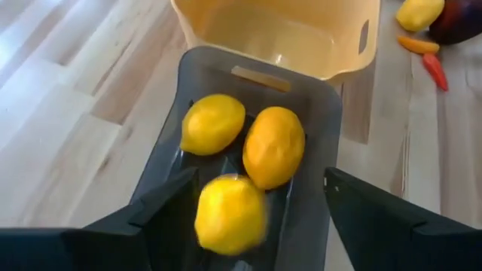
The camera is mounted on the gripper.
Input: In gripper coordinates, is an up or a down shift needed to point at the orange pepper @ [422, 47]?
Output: up
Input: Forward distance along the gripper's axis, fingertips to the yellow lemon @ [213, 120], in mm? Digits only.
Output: 113
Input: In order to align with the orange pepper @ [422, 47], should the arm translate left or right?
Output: right
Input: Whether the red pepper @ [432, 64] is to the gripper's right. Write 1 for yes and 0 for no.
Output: 1
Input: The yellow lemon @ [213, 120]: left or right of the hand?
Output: left
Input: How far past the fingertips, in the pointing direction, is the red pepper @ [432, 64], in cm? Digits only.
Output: 25.3
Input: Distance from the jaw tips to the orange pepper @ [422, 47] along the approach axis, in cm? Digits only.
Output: 27.0
